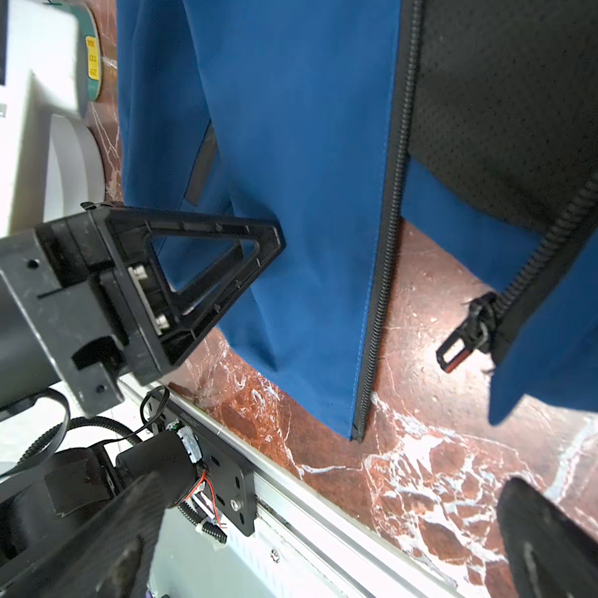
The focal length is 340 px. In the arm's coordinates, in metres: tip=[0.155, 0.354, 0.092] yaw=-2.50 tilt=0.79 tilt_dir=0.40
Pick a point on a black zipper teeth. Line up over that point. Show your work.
Black zipper teeth: at (387, 247)
Going straight down, the gripper lands at: (451, 378)
Error right in the picture ≈ -0.032 m
Error up in the picture ≈ 0.051 m
Picture right, in the arm's axes = (cos(yaw), sin(yaw)) = (cos(-2.50), sin(-2.50)) = (-0.801, -0.598)
Picture up, in the arm's axes = (-sin(yaw), cos(yaw)) = (0.598, -0.801)
Move = error right × picture right + error up × picture up = -0.032 × (-0.801, -0.598) + 0.051 × (0.598, -0.801) = (0.056, -0.022) m
New position = tip + move = (0.155, 0.354) + (0.056, -0.022) = (0.211, 0.332) m
Length of the move = √(0.056² + (-0.022)²) = 0.060 m
Lined up already (within 0.02 m)? 0.060 ≥ 0.02, so no
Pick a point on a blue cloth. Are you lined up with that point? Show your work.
Blue cloth: at (276, 65)
Going straight down, the gripper lands at: (451, 378)
Error right in the picture ≈ -0.078 m
Error up in the picture ≈ 0.122 m
Picture right, in the arm's axes = (cos(yaw), sin(yaw)) = (cos(-2.50), sin(-2.50)) = (-0.801, -0.598)
Picture up, in the arm's axes = (-sin(yaw), cos(yaw)) = (0.598, -0.801)
Move = error right × picture right + error up × picture up = -0.078 × (-0.801, -0.598) + 0.122 × (0.598, -0.801) = (0.135, -0.051) m
New position = tip + move = (0.155, 0.354) + (0.135, -0.051) = (0.290, 0.303) m
Length of the move = √(0.135² + (-0.051)²) = 0.144 m
Lined up (within 0.02 m)? 0.144 ≥ 0.02, so no
